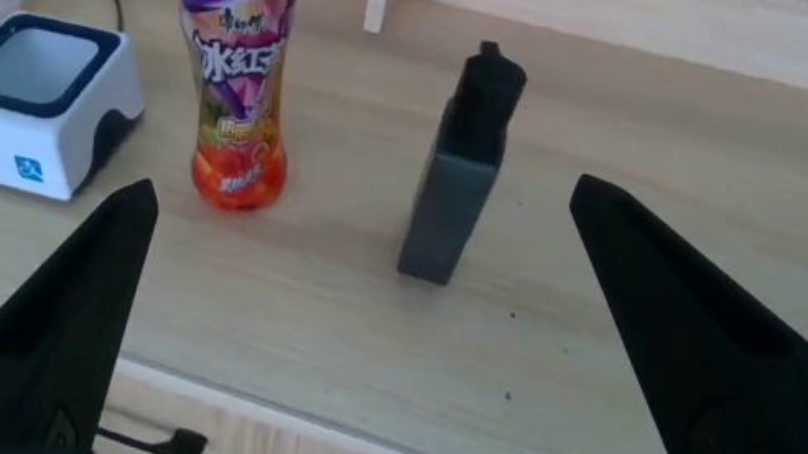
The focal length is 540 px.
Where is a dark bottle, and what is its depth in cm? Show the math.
Position in the image: (468, 152)
Edge pixels: (432, 152), (495, 174)
Size in pixels = sqrt((495 - 432)^2 + (174 - 152)^2) = 67 px
True size: about 3.2 cm
Distance = focal length * true size / size in pixels = 540 * 3.2 / 67 = 25.8 cm
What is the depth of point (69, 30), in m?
0.377
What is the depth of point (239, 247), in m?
0.354
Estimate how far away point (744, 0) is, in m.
0.517
